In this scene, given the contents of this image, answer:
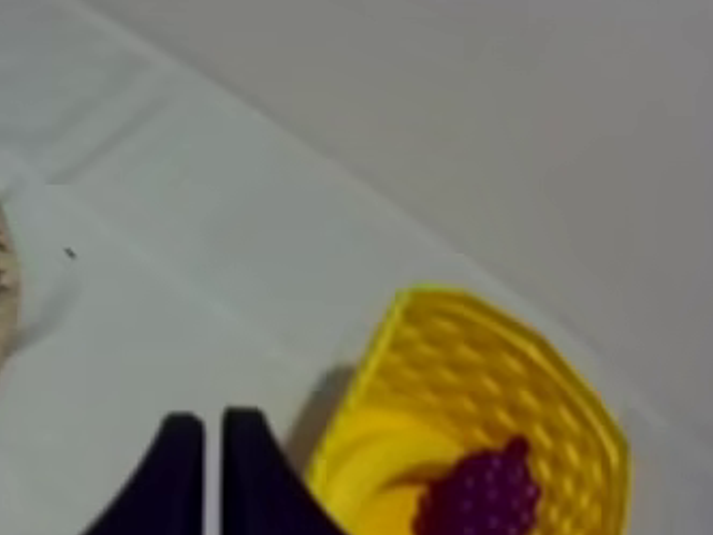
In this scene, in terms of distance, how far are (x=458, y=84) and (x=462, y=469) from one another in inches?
11.55

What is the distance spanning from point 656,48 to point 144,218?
37.7 centimetres

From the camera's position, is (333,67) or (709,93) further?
(333,67)

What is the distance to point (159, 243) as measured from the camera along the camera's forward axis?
527 millimetres

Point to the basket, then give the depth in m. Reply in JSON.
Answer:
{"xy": [535, 402], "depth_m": 0.496}

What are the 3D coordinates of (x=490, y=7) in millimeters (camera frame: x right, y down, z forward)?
(100, -187, 582)

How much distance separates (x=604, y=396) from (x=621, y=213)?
14.8 centimetres

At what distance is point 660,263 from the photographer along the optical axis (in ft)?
2.079

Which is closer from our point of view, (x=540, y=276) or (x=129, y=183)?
(x=129, y=183)

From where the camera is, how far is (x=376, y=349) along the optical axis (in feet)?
1.358

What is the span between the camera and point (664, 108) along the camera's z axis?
57.6 cm

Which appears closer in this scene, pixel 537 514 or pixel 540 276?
pixel 537 514

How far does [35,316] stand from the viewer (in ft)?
1.453

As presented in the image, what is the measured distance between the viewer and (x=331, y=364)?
0.535m

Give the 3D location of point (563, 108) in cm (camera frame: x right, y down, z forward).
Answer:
(15.6, -11.7, 60.2)

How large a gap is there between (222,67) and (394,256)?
211mm

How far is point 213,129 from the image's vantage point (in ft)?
2.064

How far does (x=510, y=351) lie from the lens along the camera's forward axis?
0.488m

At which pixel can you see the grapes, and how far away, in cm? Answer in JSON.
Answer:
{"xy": [473, 516], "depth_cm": 44.9}
